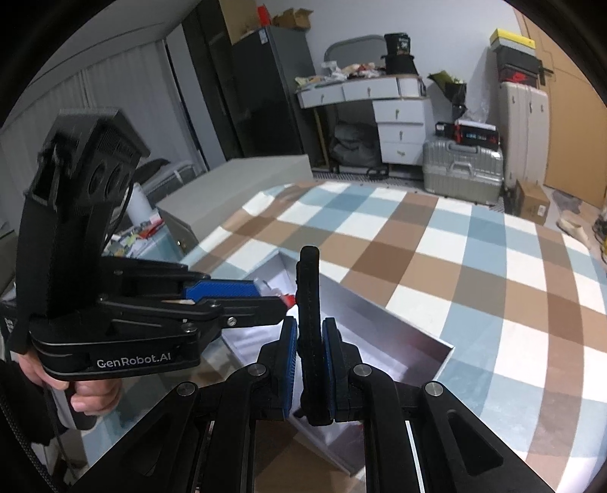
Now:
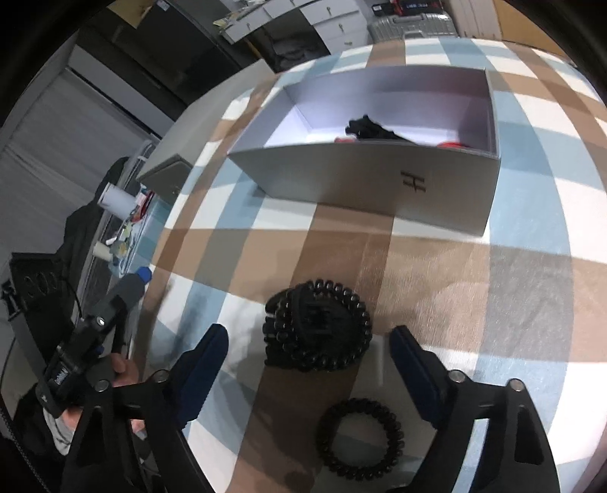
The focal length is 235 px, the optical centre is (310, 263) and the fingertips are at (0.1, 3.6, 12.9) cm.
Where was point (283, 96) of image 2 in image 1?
[278, 260]
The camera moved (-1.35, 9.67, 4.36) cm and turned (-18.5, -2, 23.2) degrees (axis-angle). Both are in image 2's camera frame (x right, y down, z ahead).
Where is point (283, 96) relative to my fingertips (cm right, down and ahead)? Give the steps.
In image 1: (278, 260)
Lens distortion: too large to triangulate
Depth by eye ~ 18.2 cm
Right of the camera ~ -2.5 cm
Down from the camera ~ -16.0 cm
Offset = (right, down, depth) - fingertips = (-2.5, -16.0, 18.2) - (0.1, 3.6, 12.9) = (-2.6, -19.6, 5.3) cm
Between the fingers? no
